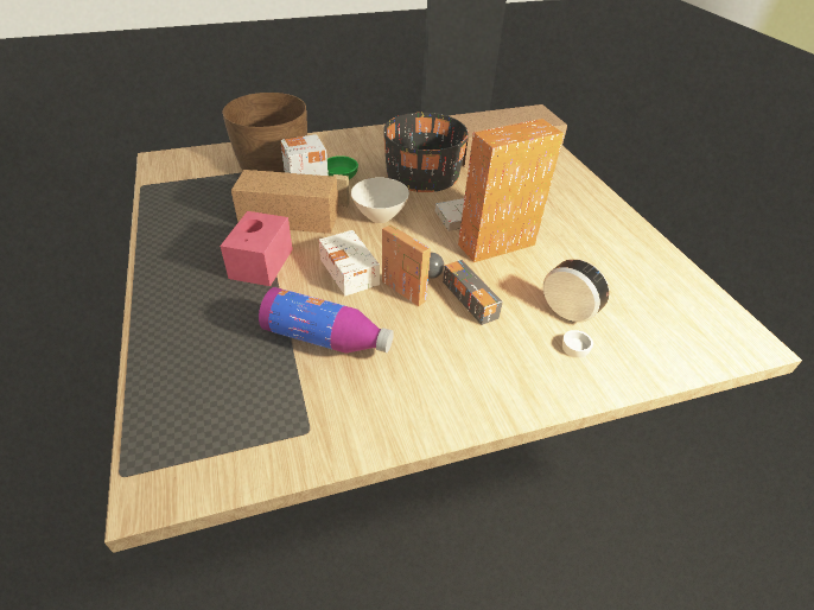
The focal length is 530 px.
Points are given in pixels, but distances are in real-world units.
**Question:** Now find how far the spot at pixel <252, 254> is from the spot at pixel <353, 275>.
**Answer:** About 14.8 centimeters

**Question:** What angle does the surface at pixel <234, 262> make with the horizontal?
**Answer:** About 90 deg

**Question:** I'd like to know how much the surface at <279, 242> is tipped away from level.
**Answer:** About 89 deg

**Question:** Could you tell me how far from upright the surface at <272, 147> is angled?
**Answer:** About 5 deg

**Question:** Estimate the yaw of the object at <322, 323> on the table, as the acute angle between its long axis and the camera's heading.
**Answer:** About 74 deg

